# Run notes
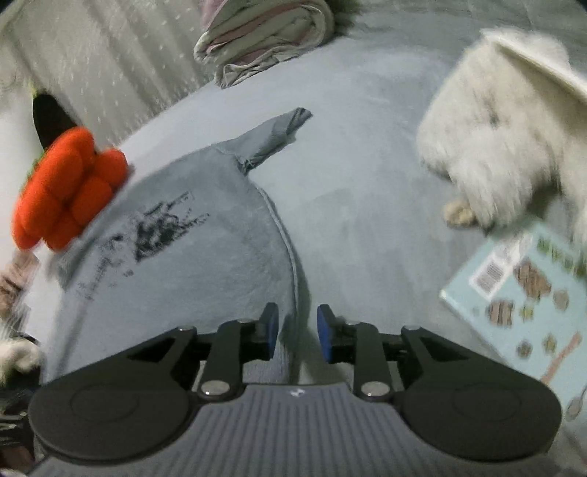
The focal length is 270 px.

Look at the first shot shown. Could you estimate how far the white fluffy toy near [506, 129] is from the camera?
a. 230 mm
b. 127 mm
b.
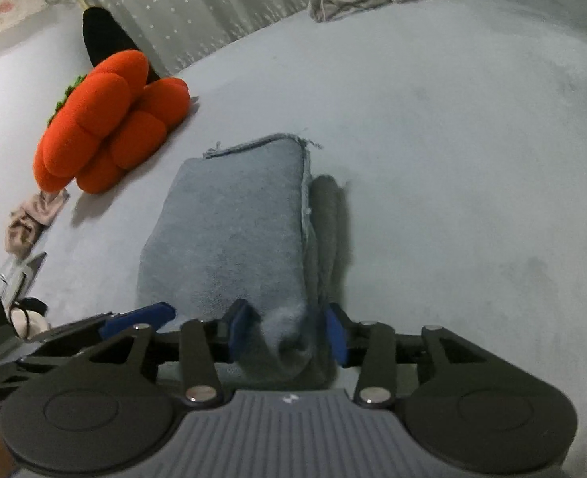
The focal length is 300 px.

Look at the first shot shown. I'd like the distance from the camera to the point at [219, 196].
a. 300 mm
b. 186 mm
a.
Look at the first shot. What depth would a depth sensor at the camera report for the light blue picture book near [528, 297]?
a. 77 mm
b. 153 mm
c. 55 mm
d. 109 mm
d.
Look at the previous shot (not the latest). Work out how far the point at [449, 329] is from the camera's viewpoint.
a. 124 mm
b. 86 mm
a.
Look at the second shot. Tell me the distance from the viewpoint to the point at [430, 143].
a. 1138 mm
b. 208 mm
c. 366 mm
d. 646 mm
b.
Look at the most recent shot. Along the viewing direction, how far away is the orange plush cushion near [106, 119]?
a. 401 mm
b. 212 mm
a.
